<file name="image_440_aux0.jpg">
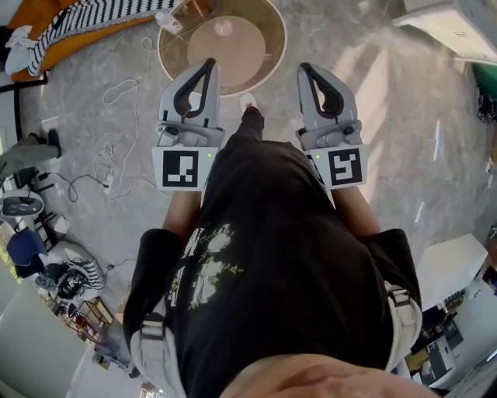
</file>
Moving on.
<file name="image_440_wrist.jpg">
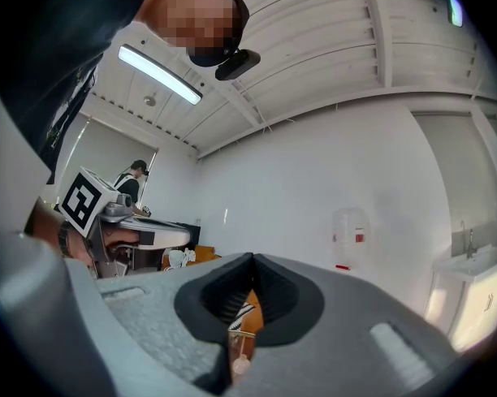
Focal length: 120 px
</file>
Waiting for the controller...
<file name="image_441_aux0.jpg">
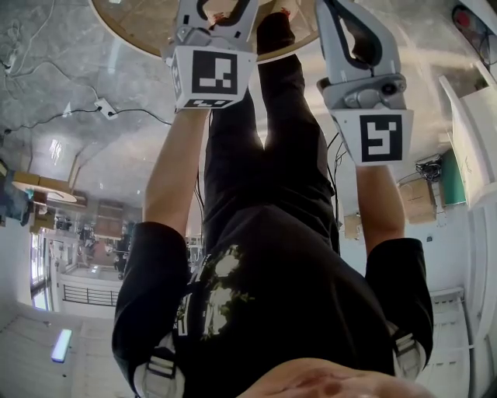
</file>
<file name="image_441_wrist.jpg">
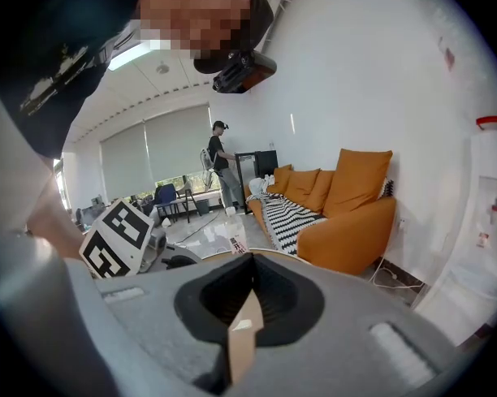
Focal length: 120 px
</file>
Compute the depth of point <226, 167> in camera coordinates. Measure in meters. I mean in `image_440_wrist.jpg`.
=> 2.46 m.
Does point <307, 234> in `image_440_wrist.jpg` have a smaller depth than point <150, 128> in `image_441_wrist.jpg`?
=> Yes.
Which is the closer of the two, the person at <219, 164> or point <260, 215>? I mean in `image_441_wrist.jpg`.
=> Point <260, 215>.
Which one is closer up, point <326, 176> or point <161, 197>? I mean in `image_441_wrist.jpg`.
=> Point <326, 176>.
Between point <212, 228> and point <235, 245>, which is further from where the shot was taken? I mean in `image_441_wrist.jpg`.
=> Point <212, 228>.
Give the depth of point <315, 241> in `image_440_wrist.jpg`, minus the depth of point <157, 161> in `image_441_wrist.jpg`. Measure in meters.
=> -1.58 m.
